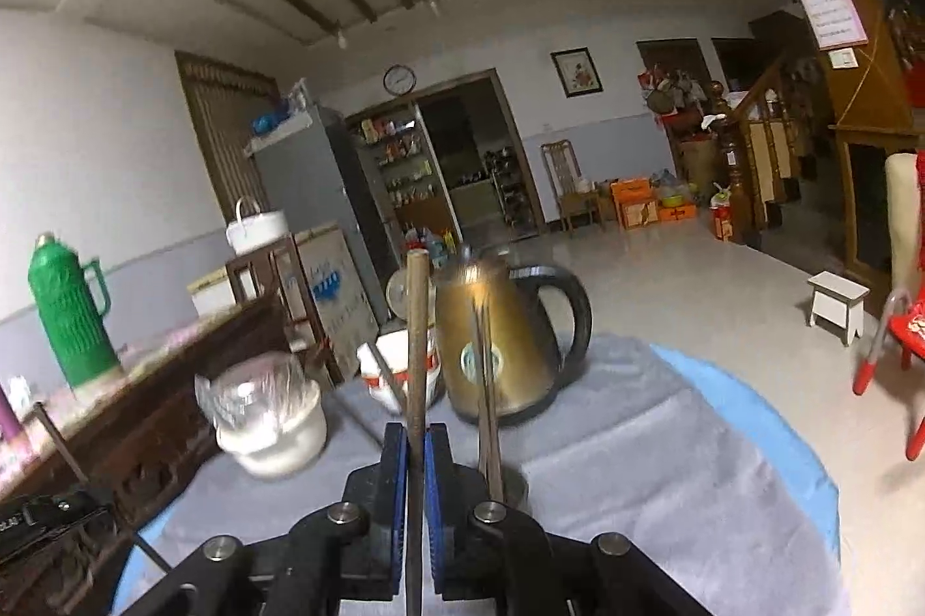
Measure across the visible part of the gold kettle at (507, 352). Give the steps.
Real span ≈ 19.5 cm
Endpoints: (501, 421), (516, 267)
Apparent span = √((516 - 501)² + (421 - 267)²) = 155 px
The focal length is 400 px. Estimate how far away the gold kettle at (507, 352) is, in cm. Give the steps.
Depth = focal length × real span / apparent span = 400 × 19.5 / 155 = 50.3 cm
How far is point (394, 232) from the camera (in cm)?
383.2
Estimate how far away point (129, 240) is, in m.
1.586
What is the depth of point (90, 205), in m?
1.357
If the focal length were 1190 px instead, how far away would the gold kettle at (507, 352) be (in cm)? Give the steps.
Depth = focal length × real span / apparent span = 1190 × 19.5 / 155 = 149.7 cm
